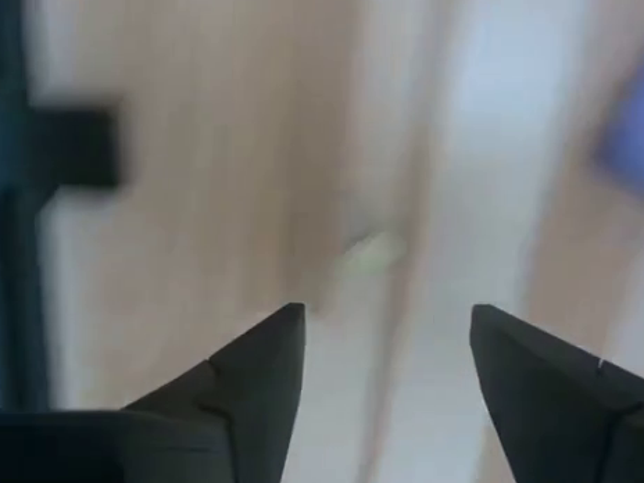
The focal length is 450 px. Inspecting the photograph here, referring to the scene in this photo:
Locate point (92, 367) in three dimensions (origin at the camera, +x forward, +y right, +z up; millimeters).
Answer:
(140, -70, -38)

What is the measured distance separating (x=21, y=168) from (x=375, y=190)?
0.094 meters

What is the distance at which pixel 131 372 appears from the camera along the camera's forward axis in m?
0.141

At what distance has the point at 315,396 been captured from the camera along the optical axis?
14.6 cm

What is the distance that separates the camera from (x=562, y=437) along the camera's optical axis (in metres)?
0.068

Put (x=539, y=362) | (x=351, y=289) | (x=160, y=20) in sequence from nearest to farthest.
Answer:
(x=539, y=362), (x=160, y=20), (x=351, y=289)

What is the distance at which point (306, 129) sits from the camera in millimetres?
123

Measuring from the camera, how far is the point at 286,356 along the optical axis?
0.086 meters

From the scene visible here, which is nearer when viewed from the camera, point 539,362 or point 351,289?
point 539,362

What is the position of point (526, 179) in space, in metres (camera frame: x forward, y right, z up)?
(0.128, 0.060, 0.018)

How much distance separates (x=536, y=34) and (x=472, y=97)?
23 mm

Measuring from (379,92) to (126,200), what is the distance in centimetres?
7.5

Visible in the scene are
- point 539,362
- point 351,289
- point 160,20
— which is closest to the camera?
point 539,362

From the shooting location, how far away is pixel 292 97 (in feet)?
0.394

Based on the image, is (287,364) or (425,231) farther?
(425,231)

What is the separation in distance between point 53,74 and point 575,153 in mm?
142

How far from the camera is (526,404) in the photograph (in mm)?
78

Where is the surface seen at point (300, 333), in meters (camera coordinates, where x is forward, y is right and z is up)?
(0.096, -0.004, -0.020)

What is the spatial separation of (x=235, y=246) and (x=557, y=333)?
106mm

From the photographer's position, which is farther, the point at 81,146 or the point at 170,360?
the point at 170,360

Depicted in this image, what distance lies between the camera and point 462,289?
13.7 centimetres

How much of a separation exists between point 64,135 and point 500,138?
116 mm

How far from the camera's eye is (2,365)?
5.47 inches
